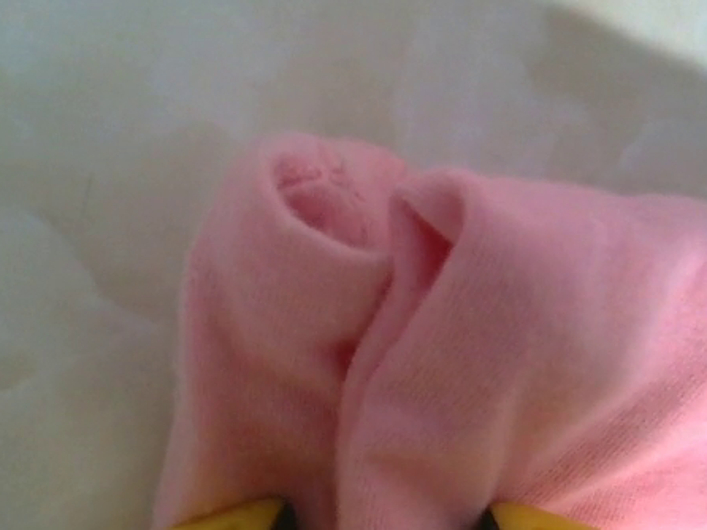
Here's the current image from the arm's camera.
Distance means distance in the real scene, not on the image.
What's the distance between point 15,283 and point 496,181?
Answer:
Around 6.7 centimetres
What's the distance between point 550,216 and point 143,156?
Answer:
Around 5.8 centimetres
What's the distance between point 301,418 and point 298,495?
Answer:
Around 1.3 centimetres
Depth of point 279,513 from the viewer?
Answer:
Around 8.2 centimetres
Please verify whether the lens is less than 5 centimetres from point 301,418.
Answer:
Nope
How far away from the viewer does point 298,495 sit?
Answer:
Around 9.3 centimetres
